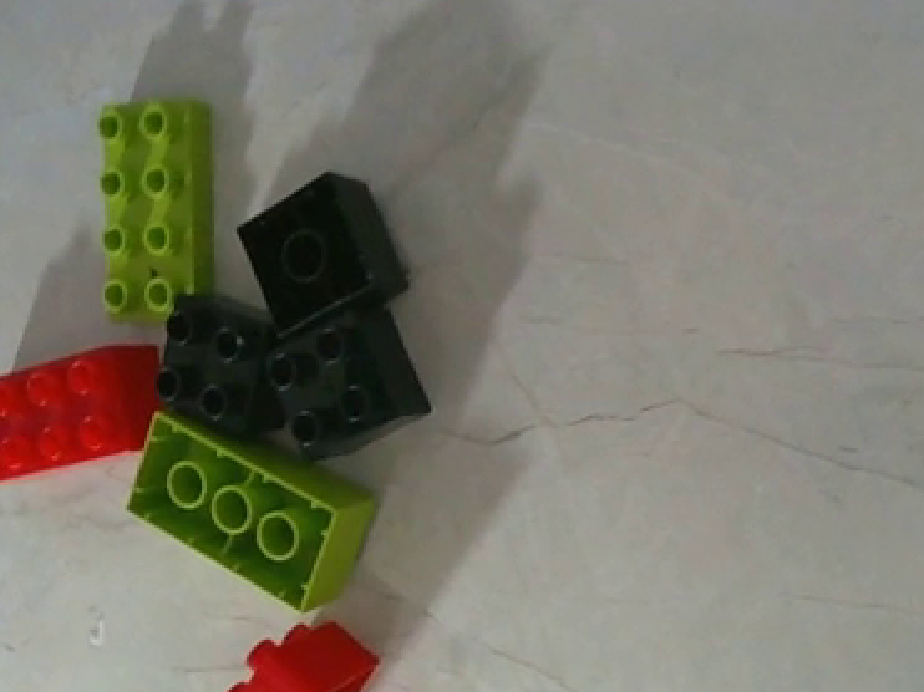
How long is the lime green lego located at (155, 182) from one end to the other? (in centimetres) about 6.3 cm
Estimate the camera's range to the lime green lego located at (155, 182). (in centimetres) about 27.9 cm
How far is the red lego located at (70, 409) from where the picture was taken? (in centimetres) about 28.4 cm
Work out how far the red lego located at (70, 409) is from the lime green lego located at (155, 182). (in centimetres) about 7.0 cm
